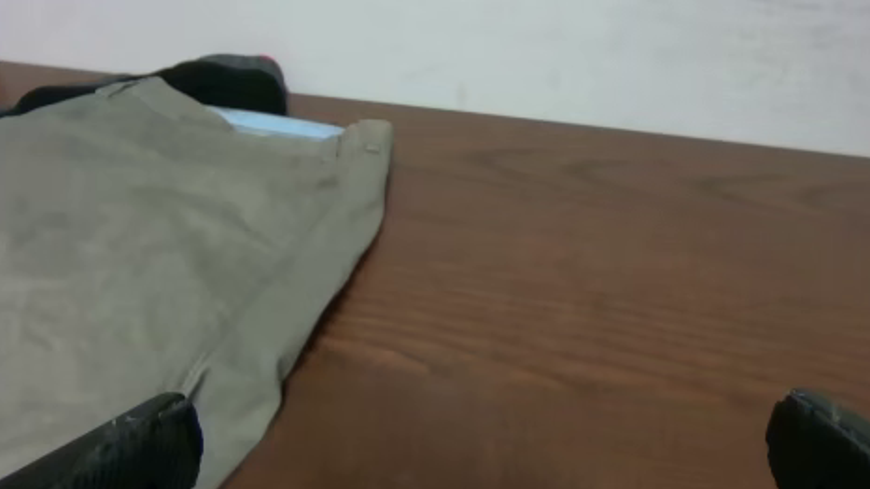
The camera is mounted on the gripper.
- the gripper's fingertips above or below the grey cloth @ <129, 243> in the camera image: below
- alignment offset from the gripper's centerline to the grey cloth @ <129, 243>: left: 19.1cm, down: 8.5cm
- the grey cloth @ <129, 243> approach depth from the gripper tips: 20.8cm
